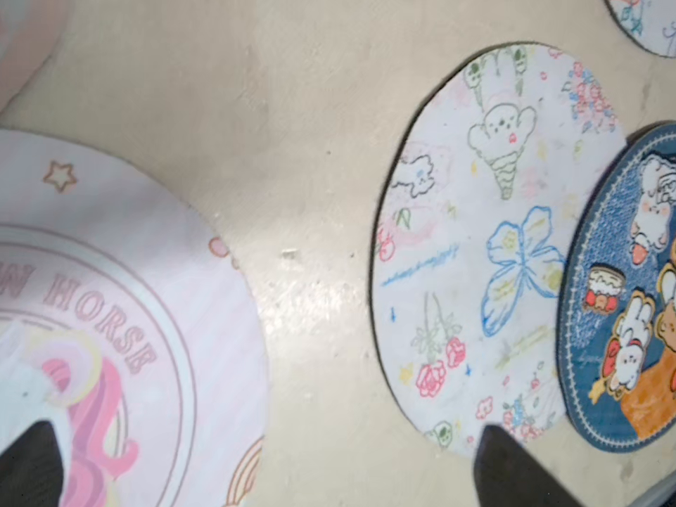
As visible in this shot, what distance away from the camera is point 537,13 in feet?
0.683

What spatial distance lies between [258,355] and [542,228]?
0.489ft

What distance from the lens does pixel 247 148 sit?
153 mm

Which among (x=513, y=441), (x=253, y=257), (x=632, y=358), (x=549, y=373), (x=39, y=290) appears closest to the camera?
(x=513, y=441)

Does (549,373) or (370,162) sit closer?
(370,162)

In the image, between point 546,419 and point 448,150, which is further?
point 546,419

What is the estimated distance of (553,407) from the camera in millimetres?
271

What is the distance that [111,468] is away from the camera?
0.155m

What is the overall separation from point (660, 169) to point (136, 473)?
291 millimetres

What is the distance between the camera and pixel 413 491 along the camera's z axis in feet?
0.752

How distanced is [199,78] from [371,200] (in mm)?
78

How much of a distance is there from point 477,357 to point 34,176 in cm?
19.4

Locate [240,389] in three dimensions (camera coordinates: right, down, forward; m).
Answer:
(-0.036, 0.044, 0.173)

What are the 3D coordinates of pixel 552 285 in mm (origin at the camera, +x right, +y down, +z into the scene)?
(104, 12, 251)

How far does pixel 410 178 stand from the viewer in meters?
0.190

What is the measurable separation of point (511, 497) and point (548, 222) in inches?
6.79

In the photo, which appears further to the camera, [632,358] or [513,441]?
[632,358]

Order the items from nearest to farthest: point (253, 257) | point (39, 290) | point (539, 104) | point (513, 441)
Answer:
point (513, 441), point (39, 290), point (253, 257), point (539, 104)

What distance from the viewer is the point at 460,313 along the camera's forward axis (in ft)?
0.725

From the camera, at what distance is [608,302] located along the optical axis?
27.2 centimetres

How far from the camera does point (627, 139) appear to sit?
0.853 ft

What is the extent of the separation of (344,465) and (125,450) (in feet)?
0.290

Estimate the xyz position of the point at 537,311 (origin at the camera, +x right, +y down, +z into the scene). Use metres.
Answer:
(0.095, 0.024, 0.248)
